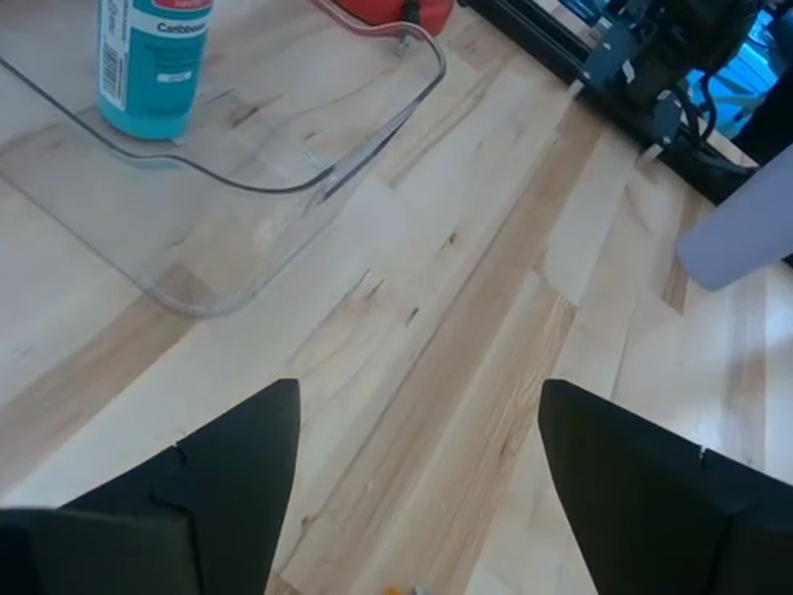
Input: The light blue paint bottle — how much sideways and how much up or down to line up?
Output: Left by 11.6 centimeters and up by 9.0 centimeters.
